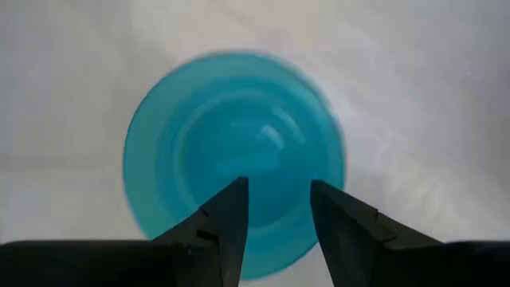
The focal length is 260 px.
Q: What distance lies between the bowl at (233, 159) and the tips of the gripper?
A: About 5.6 cm.
